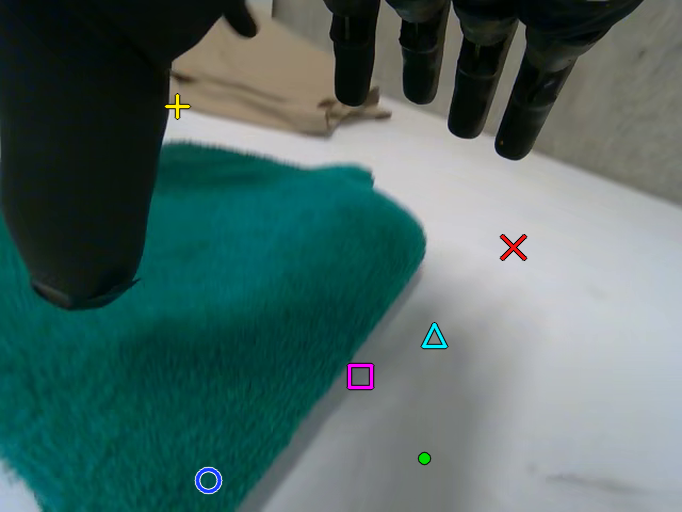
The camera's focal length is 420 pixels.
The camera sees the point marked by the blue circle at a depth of 13.4 cm.
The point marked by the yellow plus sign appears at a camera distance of 47.4 cm.
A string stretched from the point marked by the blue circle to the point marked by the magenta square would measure 8.0 cm.
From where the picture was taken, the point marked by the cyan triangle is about 22.4 cm away.
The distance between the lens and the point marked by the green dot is 16.2 cm.
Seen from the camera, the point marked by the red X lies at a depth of 32.5 cm.
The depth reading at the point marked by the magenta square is 19.2 cm.
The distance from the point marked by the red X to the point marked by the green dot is 20.9 cm.
